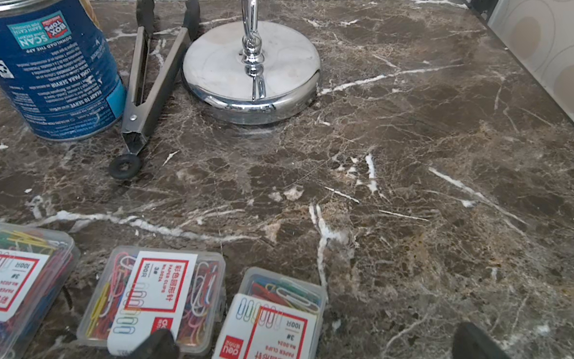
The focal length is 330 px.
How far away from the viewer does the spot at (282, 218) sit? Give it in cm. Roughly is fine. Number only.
25
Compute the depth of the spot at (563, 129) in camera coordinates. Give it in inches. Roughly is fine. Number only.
12
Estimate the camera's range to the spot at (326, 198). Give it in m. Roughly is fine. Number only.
0.26
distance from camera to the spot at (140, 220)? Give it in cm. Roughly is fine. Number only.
25
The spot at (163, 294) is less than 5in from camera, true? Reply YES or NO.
NO
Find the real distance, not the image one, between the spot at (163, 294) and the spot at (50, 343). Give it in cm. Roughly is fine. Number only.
7
